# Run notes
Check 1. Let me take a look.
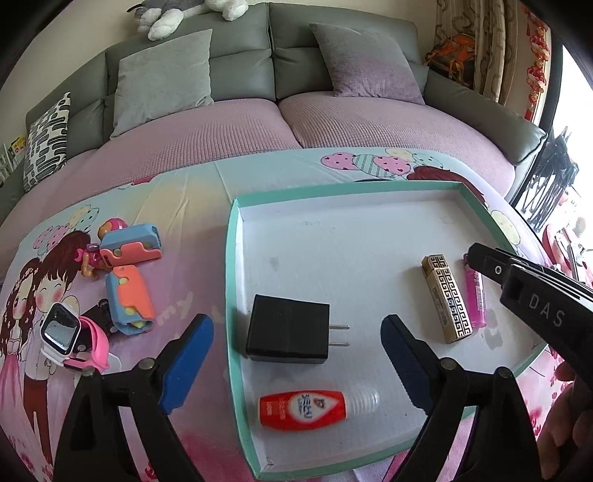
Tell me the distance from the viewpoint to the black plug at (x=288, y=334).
Maybe 13.6 centimeters.
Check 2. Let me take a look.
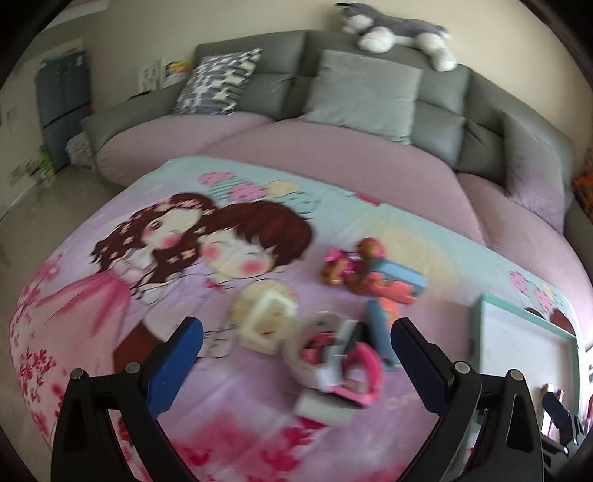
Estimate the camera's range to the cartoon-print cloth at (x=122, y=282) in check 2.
Looks like 21.7 centimeters.
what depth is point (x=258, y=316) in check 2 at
Somewhere near 18.6 centimeters.
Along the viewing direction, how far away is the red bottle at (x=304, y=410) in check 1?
About 11.3 centimeters from the camera.
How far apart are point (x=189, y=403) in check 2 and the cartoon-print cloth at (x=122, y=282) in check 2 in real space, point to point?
I get 16.7 centimeters.
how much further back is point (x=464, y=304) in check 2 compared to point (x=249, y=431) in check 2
It's 9.0 centimeters farther away.
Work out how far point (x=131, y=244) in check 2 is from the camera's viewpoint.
Somewhere near 25.9 centimeters.
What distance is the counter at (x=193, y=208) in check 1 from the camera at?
25.5 centimeters, roughly.
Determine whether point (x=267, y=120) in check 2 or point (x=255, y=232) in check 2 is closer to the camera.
Looks like point (x=255, y=232) in check 2.
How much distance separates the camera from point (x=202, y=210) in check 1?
That's 25.2 centimeters.
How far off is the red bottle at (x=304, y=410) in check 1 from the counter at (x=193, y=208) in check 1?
About 24.4 centimeters.
